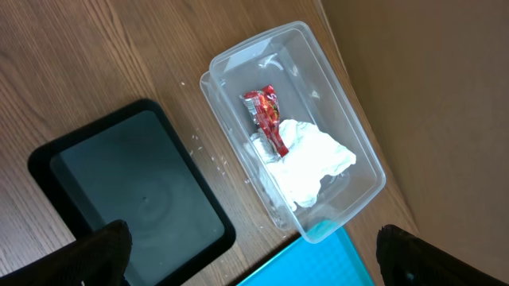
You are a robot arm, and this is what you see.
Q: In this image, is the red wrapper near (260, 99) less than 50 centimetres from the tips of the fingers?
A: yes
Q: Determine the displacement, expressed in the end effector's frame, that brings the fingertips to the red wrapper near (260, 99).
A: right 0.8 centimetres, down 6.4 centimetres and forward 38.7 centimetres
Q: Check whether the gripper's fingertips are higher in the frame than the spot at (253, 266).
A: yes
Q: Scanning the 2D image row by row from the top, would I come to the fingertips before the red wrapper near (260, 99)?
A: no
